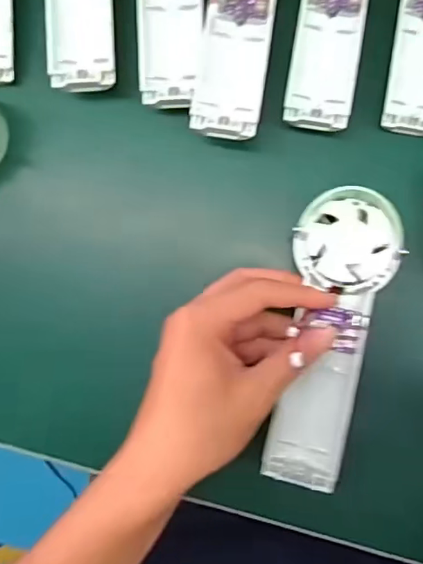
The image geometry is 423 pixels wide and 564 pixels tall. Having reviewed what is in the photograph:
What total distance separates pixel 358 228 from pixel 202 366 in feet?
0.398

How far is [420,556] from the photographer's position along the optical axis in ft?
1.207

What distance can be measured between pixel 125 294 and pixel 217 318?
0.161 meters

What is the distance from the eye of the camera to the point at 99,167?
15.41 inches

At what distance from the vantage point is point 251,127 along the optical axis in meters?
0.317

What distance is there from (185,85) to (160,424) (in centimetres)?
21.1

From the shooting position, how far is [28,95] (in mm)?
368

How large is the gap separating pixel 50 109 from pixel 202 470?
265mm

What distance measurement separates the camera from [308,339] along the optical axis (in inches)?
12.19

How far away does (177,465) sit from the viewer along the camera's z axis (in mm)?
280

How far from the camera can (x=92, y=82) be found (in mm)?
338

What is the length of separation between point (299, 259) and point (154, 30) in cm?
18.8

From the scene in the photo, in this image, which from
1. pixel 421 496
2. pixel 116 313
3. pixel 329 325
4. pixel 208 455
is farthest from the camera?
pixel 116 313

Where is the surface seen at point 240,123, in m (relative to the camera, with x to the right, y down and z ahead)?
(0.018, -0.101, 0.317)

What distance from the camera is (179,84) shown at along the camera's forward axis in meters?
0.331

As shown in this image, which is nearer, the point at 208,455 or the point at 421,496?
the point at 208,455

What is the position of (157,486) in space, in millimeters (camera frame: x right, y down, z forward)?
(-27, 104, 280)

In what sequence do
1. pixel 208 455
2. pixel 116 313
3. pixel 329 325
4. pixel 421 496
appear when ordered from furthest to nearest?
pixel 116 313 → pixel 421 496 → pixel 329 325 → pixel 208 455

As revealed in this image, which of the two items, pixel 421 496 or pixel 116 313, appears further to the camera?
pixel 116 313

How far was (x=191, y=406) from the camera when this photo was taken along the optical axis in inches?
10.98

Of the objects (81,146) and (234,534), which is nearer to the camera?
(81,146)

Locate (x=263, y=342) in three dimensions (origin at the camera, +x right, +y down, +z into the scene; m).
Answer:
(0.034, 0.038, 0.334)

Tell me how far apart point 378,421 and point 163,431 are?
19.5cm
